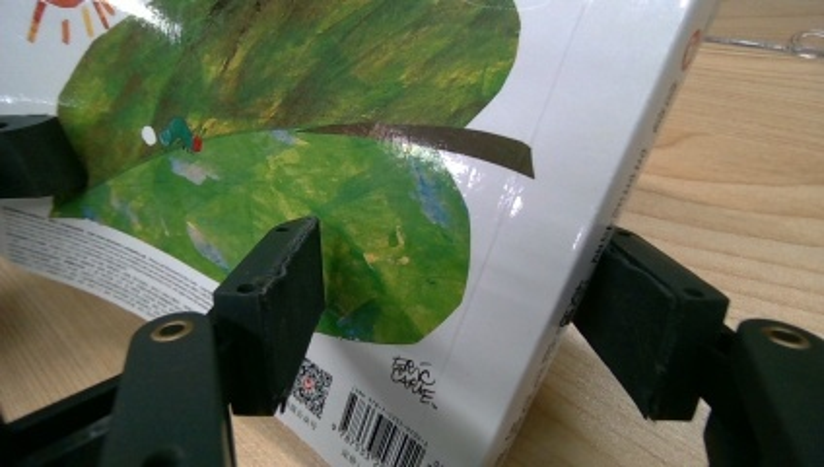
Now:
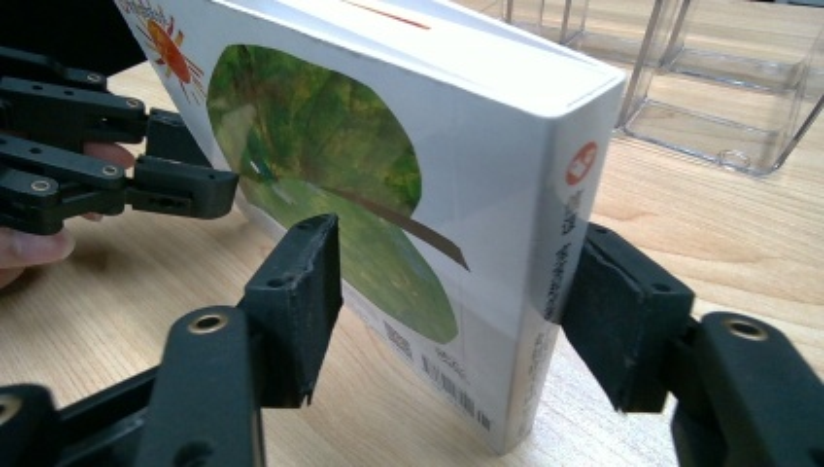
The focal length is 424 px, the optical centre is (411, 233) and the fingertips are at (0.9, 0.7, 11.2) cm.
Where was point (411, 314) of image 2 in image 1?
[373, 306]
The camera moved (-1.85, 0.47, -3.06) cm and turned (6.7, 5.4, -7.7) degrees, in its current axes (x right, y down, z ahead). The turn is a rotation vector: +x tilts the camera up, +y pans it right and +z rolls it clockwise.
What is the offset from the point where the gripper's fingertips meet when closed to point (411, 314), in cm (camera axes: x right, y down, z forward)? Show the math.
Match in image 1: (373, 306)
Lens distortion: small
With the camera's turn undone = (373, 306) rotated by (-6.7, -5.4, 7.7) degrees = (317, 351)
Parallax in x = 317 - 411 = -94 px
Pixels from centre = 317 - 411 = -94 px
Depth = (focal length * move right - pixels from centre * move ahead) / parallax = (424 * (-1.85) - (-94) * (-3.06)) / (-94) = (-784.4 - 287.64) / (-94) = -1072.04 / (-94) = 11.4 cm
Right of the camera = (x - centre x) * depth / focal length = (411 - 411) * 11.4 / 424 = 0.0 cm
Down from the camera = (y - centre y) * depth / focal length = (314 - 233) * 11.4 / 424 = 2.2 cm
From the fingertips = (right, down, depth) - fingertips = (0.0, 2.2, 11.4) - (0.9, 0.7, 11.2) = (-0.9, 1.5, 0.2) cm
Would closing now pinch that exact spot? maybe
